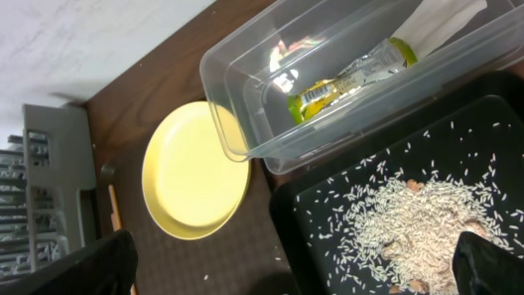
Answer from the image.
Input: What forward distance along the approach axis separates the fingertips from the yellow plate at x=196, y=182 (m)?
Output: 0.312 m.
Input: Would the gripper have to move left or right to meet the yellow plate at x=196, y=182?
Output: Left.
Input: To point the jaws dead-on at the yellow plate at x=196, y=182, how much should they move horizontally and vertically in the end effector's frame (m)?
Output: Left 0.134 m / down 0.166 m.
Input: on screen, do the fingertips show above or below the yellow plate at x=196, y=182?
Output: Below.
